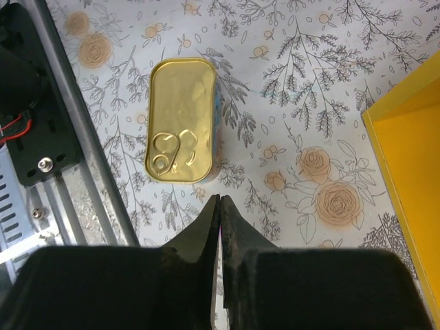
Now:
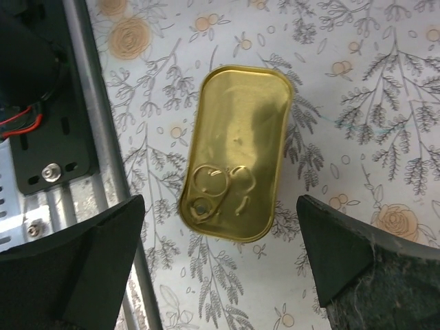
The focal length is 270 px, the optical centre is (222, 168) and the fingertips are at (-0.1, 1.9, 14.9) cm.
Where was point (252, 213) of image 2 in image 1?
[198, 161]
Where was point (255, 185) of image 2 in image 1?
[197, 142]
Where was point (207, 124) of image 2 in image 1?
[158, 105]
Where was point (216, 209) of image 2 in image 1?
[171, 162]
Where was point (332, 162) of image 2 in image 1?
[262, 123]
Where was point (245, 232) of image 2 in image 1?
[195, 176]
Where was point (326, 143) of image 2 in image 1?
[256, 109]
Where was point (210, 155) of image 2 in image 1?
[162, 125]
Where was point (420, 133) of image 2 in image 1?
[323, 91]
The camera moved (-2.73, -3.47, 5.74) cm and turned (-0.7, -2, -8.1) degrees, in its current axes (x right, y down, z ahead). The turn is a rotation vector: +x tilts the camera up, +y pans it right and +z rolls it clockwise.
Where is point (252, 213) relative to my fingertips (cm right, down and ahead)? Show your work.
In image 1: (198, 161)
Lens distortion: small
With the camera's turn undone = (198, 161) rotated by (0.7, 2, 8.1) degrees = (209, 155)
Shift in y = 155 - 213 = -58 px
Pixels from centre = 155 - 168 = -13 px
Depth = (focal length × move down - pixels from centre × move ahead) / shift = (270 × (-3.47) - (-13) × 5.74) / (-58) = (-936.9 - (-74.62)) / (-58) = -862.28 / (-58) = 14.9 cm
Right of the camera = (x - centre x) × depth / focal length = (252 - 222) × 14.9 / 270 = 1.7 cm
Down from the camera = (y - centre y) × depth / focal length = (213 - 168) × 14.9 / 270 = 2.5 cm
From the fingertips = (right, down, depth) - fingertips = (1.7, 2.5, 14.9) - (-0.1, 1.9, 14.9) = (1.8, 0.6, 0.0) cm
If I closed now, would that point be between the fingertips? yes
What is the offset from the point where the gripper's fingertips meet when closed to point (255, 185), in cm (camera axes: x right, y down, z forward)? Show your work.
In image 1: (197, 142)
Lens distortion: small
With the camera's turn undone = (197, 142) rotated by (0.7, 2, 8.1) degrees = (211, 136)
Shift in y = 136 - 185 = -49 px
Pixels from centre = 136 - 168 = -32 px
Depth = (focal length × move down - pixels from centre × move ahead) / shift = (270 × (-3.47) - (-32) × 5.74) / (-49) = (-936.9 - (-183.68)) / (-49) = -753.22 / (-49) = 15.4 cm
Right of the camera = (x - centre x) × depth / focal length = (255 - 222) × 15.4 / 270 = 1.9 cm
Down from the camera = (y - centre y) × depth / focal length = (185 - 168) × 15.4 / 270 = 1.0 cm
From the fingertips = (right, down, depth) - fingertips = (1.9, 1.0, 15.4) - (-0.1, 1.9, 14.9) = (2.0, -0.9, 0.5) cm
If I closed now, would that point be between the fingertips? maybe
